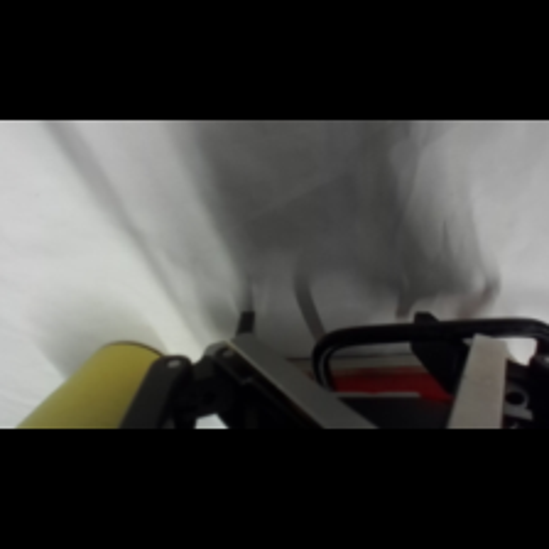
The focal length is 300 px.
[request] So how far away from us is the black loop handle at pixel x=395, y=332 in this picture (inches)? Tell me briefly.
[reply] About 4.9 inches.
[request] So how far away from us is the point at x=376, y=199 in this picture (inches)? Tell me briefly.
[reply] About 5.7 inches.
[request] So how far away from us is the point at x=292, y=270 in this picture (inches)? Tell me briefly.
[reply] About 6.4 inches.
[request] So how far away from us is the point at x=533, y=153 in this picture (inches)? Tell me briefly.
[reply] About 5.3 inches.
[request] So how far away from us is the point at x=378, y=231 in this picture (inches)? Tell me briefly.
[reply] About 6.0 inches.
